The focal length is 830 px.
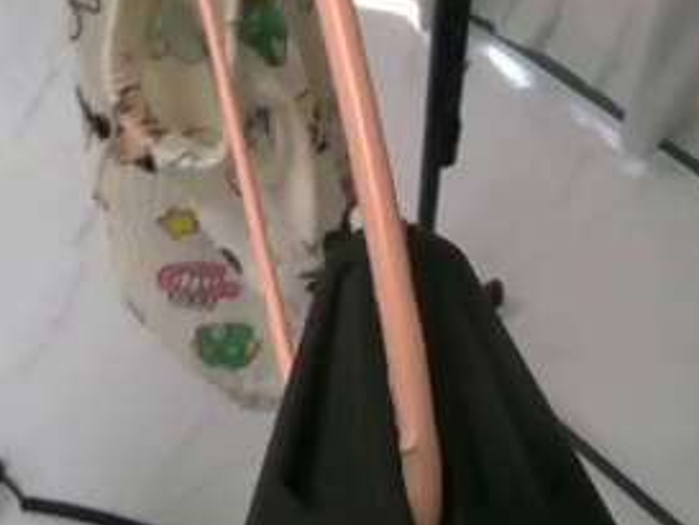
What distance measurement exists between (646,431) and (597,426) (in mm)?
74

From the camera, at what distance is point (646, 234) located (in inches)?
60.62

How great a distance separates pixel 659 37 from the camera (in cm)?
148.9

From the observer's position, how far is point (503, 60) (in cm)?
183.2

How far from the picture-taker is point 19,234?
1551 mm

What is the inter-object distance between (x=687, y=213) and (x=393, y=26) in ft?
2.583

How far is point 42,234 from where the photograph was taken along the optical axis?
5.092 feet

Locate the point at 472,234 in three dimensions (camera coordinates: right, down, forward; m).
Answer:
(0.225, -0.052, 1.543)

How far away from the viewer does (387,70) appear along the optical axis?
1.830 metres

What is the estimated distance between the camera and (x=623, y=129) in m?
1.642

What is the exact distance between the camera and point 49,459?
1.264 metres

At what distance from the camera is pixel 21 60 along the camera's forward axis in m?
1.865

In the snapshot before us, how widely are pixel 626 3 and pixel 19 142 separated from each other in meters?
1.241

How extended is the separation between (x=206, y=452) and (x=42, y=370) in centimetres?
32.5

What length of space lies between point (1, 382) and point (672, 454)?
42.42 inches

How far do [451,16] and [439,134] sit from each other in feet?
0.531

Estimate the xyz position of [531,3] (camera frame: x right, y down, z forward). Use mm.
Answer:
(382, -547, 1767)

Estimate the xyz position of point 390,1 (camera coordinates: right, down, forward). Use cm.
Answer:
(9.4, -61.6, 196.0)
